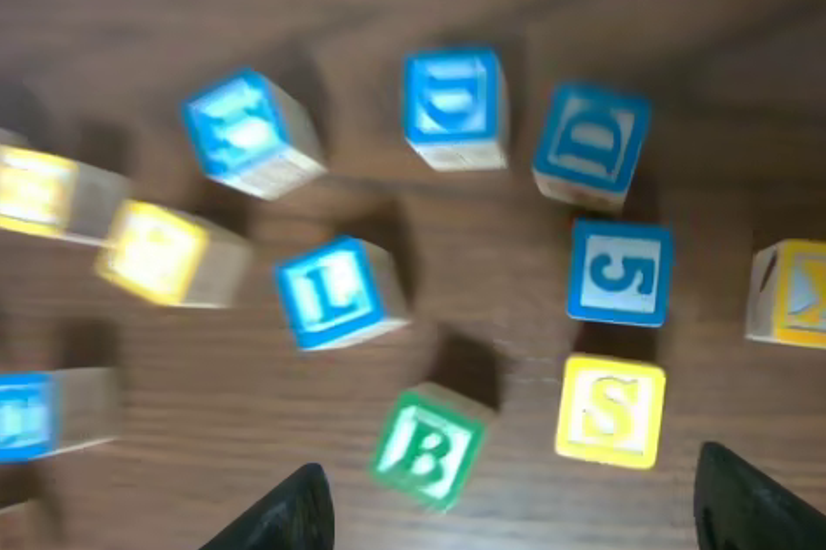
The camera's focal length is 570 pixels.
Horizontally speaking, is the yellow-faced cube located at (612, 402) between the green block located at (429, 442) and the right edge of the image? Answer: yes
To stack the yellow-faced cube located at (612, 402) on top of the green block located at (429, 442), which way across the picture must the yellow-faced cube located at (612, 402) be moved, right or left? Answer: left
